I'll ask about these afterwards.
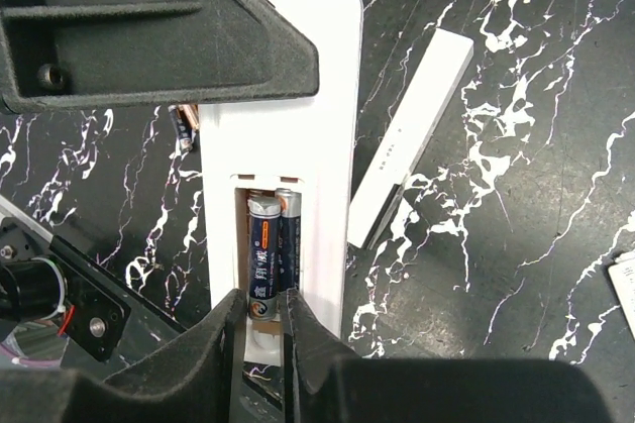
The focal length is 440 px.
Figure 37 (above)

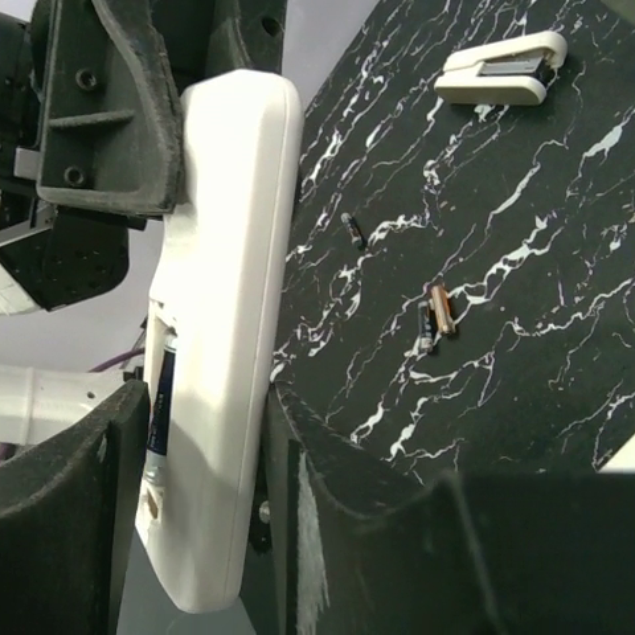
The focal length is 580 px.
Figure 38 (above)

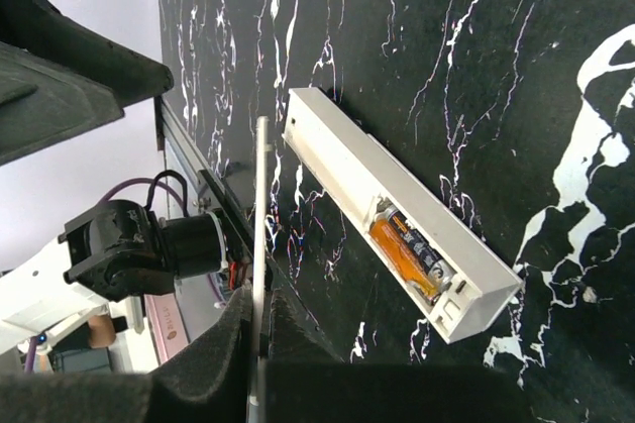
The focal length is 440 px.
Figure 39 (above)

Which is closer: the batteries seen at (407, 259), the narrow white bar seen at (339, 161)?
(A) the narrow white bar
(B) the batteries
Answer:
(B)
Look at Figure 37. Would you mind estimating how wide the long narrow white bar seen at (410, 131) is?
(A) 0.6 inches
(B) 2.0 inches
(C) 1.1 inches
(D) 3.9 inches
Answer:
(C)
